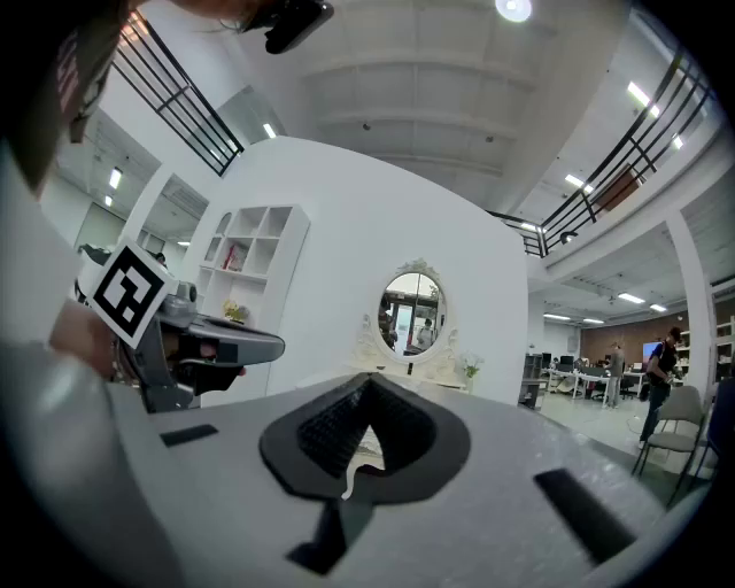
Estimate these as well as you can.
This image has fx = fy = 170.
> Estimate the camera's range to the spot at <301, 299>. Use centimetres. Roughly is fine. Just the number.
128
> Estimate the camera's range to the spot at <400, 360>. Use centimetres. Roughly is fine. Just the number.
104
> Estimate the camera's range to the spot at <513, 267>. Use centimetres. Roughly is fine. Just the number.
114
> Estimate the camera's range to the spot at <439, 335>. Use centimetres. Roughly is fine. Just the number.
108
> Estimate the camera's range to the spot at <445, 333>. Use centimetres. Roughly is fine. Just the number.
104
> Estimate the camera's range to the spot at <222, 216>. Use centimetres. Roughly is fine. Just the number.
134
